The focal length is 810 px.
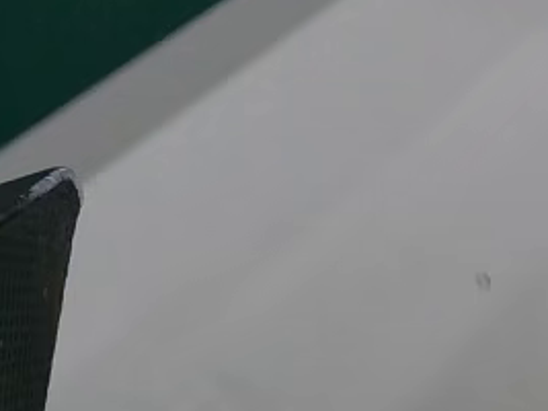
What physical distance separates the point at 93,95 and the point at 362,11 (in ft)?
0.27

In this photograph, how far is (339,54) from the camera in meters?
0.23

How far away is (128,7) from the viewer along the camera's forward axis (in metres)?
0.21

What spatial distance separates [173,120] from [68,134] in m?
0.03

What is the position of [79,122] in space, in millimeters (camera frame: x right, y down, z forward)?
(-53, -22, 217)

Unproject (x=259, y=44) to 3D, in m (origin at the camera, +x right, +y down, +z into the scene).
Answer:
(-0.004, -0.046, 0.229)

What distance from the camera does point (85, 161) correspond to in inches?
8.23

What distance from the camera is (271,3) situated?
23.9 cm

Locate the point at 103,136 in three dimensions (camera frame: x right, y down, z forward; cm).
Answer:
(-4.5, -1.8, 21.3)

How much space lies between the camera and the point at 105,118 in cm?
21.7

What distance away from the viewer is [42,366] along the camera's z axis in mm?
88

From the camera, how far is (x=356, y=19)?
0.23m

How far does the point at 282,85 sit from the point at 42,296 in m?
0.14

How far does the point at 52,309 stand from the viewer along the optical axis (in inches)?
3.68

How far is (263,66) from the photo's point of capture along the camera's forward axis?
0.23 m
